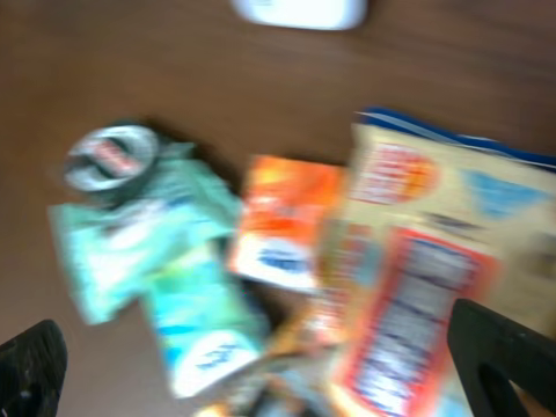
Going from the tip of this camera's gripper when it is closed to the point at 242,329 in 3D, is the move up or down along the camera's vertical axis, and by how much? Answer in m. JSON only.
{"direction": "down", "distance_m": 0.029}

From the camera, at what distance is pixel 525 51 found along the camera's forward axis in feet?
0.825

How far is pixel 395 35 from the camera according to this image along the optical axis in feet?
0.899

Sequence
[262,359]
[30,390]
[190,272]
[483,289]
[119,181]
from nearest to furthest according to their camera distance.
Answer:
1. [30,390]
2. [483,289]
3. [262,359]
4. [190,272]
5. [119,181]

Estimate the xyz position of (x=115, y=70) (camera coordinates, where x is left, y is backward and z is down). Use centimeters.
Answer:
(14.3, -31.8, -12.2)

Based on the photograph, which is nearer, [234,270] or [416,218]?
[416,218]

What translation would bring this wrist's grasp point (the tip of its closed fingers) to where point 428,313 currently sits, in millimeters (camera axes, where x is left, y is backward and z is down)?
(-73, -75, 11)

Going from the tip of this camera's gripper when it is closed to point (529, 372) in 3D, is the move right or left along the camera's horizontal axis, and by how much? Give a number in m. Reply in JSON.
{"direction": "right", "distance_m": 0.054}

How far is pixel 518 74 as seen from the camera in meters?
0.248

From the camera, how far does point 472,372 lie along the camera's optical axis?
88 millimetres

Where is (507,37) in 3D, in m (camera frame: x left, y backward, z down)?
(-0.150, -0.257, -0.112)

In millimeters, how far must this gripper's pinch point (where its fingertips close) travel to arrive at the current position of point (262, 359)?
106

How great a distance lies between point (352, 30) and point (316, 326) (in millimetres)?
213

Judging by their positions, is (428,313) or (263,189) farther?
(263,189)

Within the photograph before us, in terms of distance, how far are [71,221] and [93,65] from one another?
168 mm

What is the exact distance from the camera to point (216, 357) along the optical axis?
0.630ft

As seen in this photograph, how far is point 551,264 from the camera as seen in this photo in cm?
16.6

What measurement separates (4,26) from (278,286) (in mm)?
404

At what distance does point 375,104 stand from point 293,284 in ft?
0.446

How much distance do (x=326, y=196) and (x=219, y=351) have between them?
102mm

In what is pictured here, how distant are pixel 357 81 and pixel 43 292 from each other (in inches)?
10.70

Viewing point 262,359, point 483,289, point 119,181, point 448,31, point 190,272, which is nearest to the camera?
point 483,289

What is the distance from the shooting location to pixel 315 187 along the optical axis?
8.60 inches

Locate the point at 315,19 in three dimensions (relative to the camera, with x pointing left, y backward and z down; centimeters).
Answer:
(-2.7, -27.5, -13.8)

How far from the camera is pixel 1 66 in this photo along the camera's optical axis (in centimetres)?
35.1

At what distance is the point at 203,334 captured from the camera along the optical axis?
19.8 centimetres

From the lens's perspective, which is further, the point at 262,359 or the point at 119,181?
the point at 119,181
